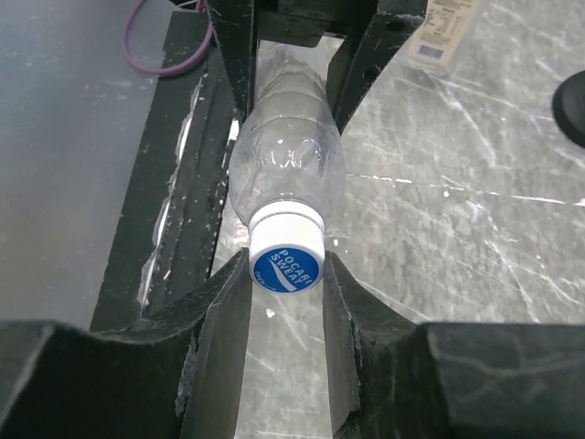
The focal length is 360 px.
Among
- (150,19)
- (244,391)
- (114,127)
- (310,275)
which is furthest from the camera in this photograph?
(150,19)

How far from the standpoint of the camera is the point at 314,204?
0.15 m

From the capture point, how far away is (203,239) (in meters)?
0.41

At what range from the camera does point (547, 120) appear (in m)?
0.44

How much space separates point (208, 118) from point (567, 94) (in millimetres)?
445

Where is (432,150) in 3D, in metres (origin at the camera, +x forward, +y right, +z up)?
(0.436, 0.162, 0.082)

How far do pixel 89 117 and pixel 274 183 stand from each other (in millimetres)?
414

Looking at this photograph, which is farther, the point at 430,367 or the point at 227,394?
the point at 227,394

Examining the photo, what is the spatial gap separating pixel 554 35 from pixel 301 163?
518 millimetres

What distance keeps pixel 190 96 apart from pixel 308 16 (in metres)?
0.32

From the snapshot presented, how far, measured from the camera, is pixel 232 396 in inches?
4.29

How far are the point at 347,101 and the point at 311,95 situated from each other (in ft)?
0.08

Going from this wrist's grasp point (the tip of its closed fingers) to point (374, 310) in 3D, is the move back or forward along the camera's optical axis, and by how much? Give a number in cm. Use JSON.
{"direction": "back", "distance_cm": 6.2}

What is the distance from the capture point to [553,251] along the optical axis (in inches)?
15.77

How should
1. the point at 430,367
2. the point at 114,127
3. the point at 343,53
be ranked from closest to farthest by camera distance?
the point at 430,367
the point at 343,53
the point at 114,127

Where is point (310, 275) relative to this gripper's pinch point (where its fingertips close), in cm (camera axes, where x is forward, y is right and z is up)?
(-1.3, 1.0, -0.3)

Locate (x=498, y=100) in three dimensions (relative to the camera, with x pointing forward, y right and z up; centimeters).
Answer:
(45.2, 25.3, 14.9)

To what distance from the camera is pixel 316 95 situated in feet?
0.61

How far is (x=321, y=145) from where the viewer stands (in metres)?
0.16

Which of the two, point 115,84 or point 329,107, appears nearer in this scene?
point 329,107

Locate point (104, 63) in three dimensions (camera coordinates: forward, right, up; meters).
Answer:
(0.475, -0.260, 0.206)

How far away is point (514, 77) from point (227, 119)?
0.37m

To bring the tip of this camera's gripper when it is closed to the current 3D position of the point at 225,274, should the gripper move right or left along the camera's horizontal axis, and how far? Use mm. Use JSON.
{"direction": "left", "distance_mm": 18}

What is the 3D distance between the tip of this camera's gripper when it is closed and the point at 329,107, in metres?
0.10

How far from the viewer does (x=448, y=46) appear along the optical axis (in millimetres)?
412

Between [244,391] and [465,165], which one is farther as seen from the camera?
[465,165]

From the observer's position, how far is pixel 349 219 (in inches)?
16.33
